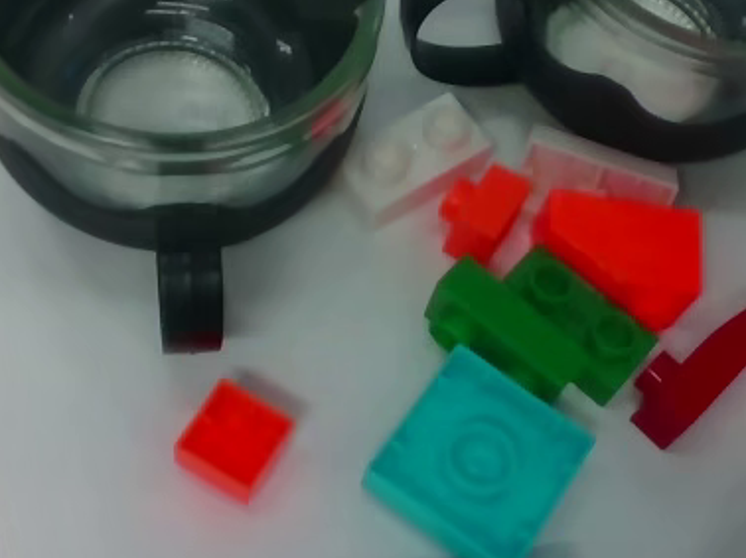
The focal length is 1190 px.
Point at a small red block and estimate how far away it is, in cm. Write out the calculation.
Position in the image: (233, 438)
Opposite edges: (209, 480), (260, 398)
Size in pixels = sqrt((260 - 209)^2 + (480 - 398)^2) = 97 px
True size: about 1.7 cm
Distance from the camera = focal length * true size / size in pixels = 1190 * 1.7 / 97 = 20.9 cm
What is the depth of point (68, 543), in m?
0.209
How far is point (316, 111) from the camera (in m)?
0.197
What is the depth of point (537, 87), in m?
0.248
